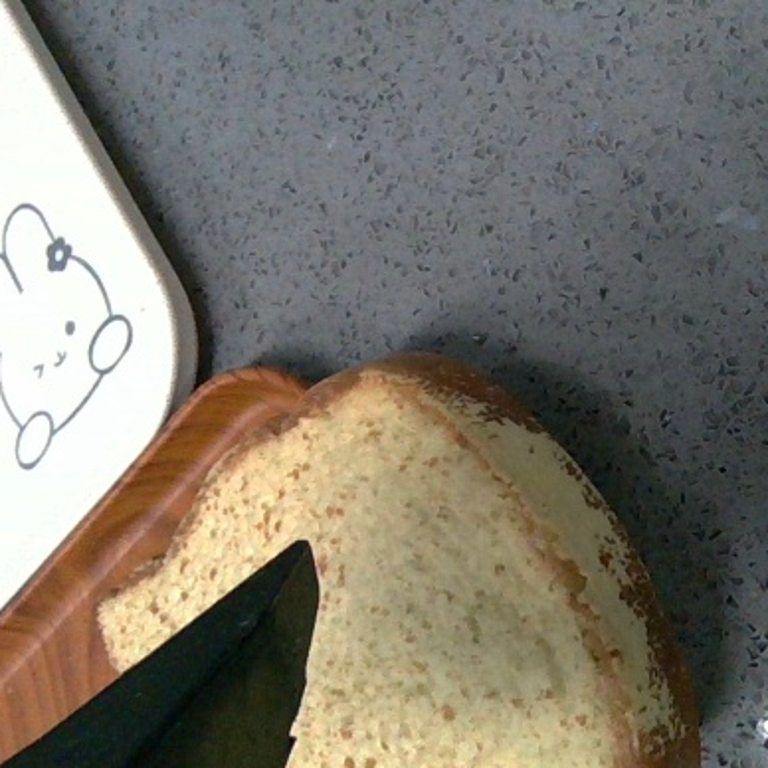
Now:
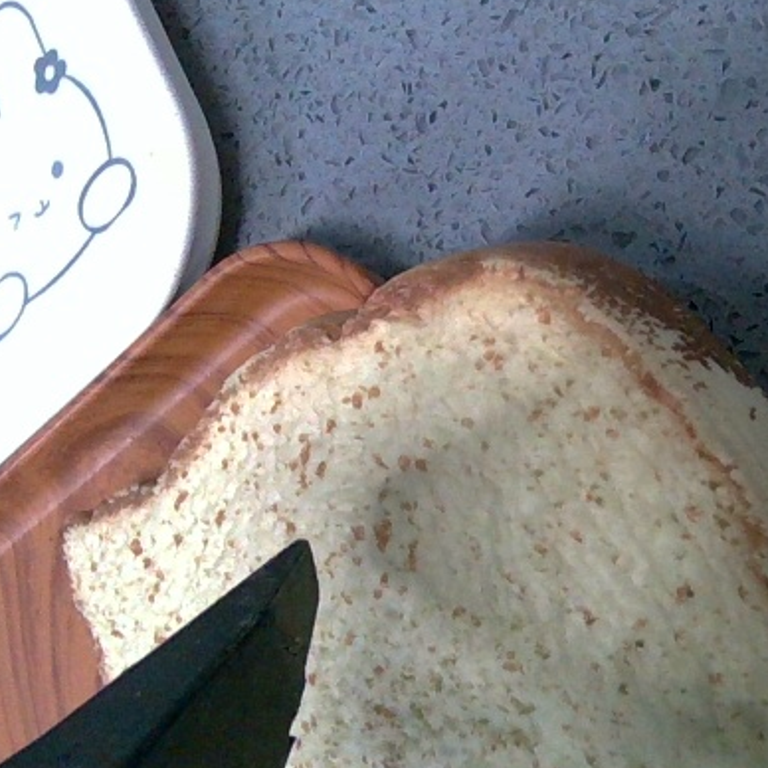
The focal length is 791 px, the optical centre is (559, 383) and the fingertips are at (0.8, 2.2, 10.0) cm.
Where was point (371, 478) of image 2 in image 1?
[310, 526]
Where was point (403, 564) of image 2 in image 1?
[337, 583]
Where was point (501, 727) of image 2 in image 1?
[410, 684]
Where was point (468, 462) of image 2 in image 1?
[367, 505]
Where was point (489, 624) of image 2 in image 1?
[394, 612]
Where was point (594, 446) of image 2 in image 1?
[437, 482]
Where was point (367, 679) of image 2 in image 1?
[323, 671]
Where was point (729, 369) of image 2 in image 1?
[521, 423]
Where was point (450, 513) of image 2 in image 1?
[361, 542]
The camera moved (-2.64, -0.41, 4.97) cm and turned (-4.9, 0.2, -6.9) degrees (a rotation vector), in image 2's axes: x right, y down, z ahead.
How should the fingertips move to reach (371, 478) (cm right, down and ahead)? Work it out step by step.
In image 1: (310, 526)
Lens distortion: small
Corrected for the turn = (310, 526) rotated by (4.9, -0.2, 6.9) degrees = (298, 427)
Disparity in x = 298 - 371 = -73 px
Pixels from centre = 298 - 559 = -261 px
Depth = (focal length · move right - pixels from centre · move ahead) / disparity = (791 · (-2.64) - (-261) · 4.97) / (-73) = (-2088.24 - (-1297.17)) / (-73) = -791.07 / (-73) = 10.8 cm
Right of the camera = (x - centre x) · depth / focal length = (371 - 559) · 10.8 / 791 = -2.6 cm
Down from the camera = (y - centre y) · depth / focal length = (478 - 383) · 10.8 / 791 = 1.3 cm
Offset = (right, down, depth) - fingertips = (-2.6, 1.3, 10.8) - (0.8, 2.2, 10.0) = (-3.4, -0.9, 0.8) cm
Between the fingers? maybe
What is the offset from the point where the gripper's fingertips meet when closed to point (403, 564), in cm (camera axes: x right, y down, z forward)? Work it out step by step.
In image 1: (337, 583)
Lens distortion: small
Corrected for the turn = (337, 583) rotated by (4.9, -0.2, 6.9) degrees = (320, 485)
Disparity in x = 320 - 403 = -83 px
Pixels from centre = 320 - 559 = -239 px
Depth = (focal length · move right - pixels from centre · move ahead) / disparity = (791 · (-2.64) - (-239) · 4.97) / (-83) = (-2088.24 - (-1187.83)) / (-83) = -900.41 / (-83) = 10.8 cm
Right of the camera = (x - centre x) · depth / focal length = (403 - 559) · 10.8 / 791 = -2.1 cm
Down from the camera = (y - centre y) · depth / focal length = (564 - 383) · 10.8 / 791 = 2.5 cm
Offset = (right, down, depth) - fingertips = (-2.1, 2.5, 10.8) - (0.8, 2.2, 10.0) = (-2.9, 0.3, 0.8) cm
Between the fingers? maybe
